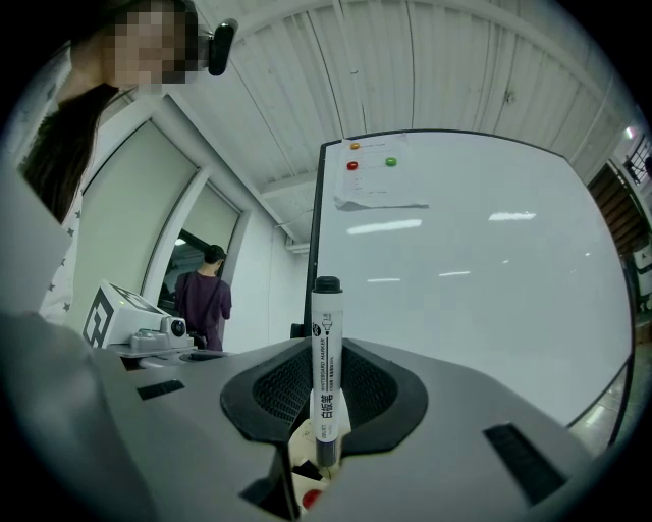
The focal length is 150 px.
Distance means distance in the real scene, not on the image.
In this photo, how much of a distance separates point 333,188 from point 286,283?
251.4 cm

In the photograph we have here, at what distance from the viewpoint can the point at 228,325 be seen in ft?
4.881

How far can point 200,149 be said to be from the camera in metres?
1.126

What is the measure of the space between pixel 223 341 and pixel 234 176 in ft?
6.334

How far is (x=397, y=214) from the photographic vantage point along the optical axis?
27.6cm

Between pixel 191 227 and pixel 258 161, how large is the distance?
107.5 centimetres

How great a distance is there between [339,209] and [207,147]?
194.3 cm

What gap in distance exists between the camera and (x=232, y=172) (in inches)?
61.82

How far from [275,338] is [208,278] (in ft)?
5.569

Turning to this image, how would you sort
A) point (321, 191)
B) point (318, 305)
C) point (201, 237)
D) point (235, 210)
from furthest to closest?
1. point (235, 210)
2. point (201, 237)
3. point (321, 191)
4. point (318, 305)

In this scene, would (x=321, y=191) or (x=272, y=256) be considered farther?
(x=272, y=256)

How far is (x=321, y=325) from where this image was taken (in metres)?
0.078

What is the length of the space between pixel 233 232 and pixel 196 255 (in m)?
0.574

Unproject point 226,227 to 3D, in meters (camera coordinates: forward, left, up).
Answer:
(1.769, 1.295, 0.422)

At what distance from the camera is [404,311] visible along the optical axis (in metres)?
0.213

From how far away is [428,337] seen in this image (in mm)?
188

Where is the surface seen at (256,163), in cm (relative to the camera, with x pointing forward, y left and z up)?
(158.2, 84.9, 116.5)

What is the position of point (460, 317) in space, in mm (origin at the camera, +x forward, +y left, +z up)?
(181, -202, -86)

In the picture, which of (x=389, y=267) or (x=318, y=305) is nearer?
(x=318, y=305)

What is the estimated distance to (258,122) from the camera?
1.158m

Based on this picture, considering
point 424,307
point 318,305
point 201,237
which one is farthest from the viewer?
point 201,237

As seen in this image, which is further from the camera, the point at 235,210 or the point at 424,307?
the point at 235,210

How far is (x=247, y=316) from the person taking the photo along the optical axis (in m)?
1.767
